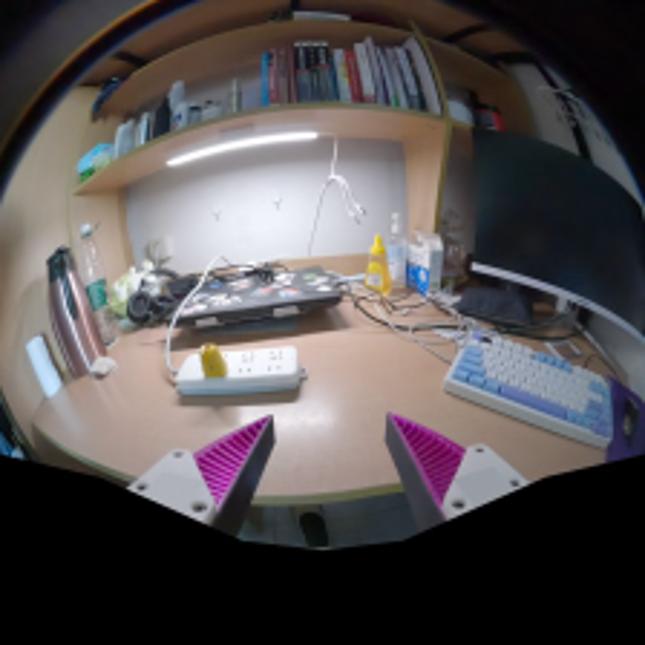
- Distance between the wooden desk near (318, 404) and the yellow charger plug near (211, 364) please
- 14.6 cm
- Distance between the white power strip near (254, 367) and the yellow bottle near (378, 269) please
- 39.7 cm
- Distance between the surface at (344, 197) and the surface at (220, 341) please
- 64.3 cm
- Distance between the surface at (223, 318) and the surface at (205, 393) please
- 17.2 cm
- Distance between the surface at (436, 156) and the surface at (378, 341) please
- 46.2 cm
